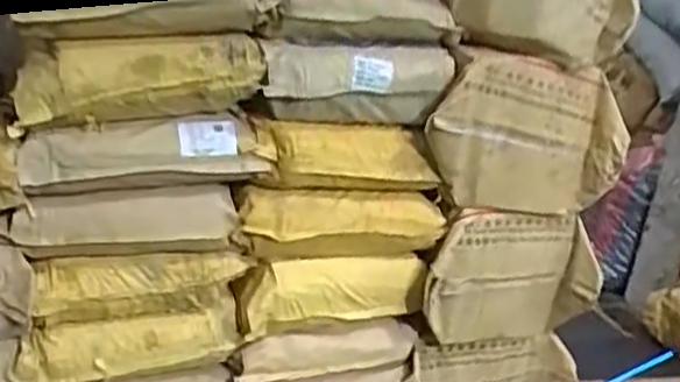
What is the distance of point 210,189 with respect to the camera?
1.369m

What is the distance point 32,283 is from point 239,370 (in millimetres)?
425

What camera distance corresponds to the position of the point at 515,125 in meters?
1.414

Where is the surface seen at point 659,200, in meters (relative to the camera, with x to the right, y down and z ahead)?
(1.051, 0.033, 2.356)

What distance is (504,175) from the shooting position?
1476 millimetres

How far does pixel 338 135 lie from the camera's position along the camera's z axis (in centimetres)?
130.3

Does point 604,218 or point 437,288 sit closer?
point 437,288

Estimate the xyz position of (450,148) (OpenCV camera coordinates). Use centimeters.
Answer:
(21.1, -8.2, 137.6)

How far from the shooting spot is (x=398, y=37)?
1.362m

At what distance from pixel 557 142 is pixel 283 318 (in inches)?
26.19

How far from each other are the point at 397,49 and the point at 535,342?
744 millimetres

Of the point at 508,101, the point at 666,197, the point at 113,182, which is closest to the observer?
the point at 113,182

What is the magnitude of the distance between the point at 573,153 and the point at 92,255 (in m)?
0.981

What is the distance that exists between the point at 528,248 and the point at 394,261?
11.61 inches

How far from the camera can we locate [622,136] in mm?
1447

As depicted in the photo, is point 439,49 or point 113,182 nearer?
point 113,182

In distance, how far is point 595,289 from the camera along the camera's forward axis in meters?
1.554

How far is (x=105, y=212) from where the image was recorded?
126.2 centimetres

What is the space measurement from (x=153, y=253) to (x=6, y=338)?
292 mm

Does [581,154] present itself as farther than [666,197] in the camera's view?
No

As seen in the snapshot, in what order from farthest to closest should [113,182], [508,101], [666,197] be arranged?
[666,197] > [508,101] > [113,182]

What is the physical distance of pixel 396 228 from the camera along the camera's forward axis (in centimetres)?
145.3

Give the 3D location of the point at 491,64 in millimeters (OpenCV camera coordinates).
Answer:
(276, -230, 1304)
